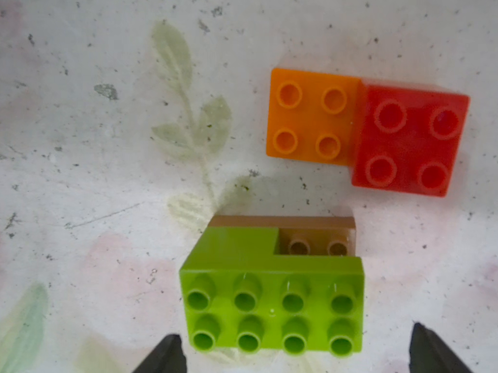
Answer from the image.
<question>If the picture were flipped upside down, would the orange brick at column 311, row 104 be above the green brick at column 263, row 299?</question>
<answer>No</answer>
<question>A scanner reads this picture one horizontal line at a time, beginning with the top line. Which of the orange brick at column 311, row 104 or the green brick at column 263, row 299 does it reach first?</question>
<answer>The orange brick</answer>
